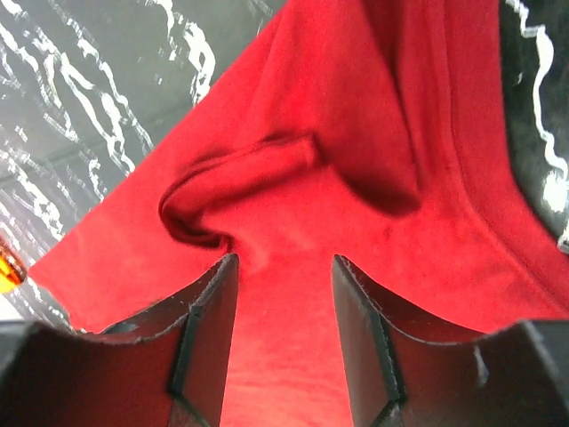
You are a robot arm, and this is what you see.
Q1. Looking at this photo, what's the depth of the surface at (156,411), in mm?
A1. 64 mm

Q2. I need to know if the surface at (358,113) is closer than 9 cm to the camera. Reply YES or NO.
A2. NO

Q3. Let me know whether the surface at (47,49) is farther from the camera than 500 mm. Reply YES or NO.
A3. NO

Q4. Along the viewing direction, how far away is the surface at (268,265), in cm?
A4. 26.4 cm

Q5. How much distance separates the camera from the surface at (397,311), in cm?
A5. 8.6 cm

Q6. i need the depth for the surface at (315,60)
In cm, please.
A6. 16.6 cm

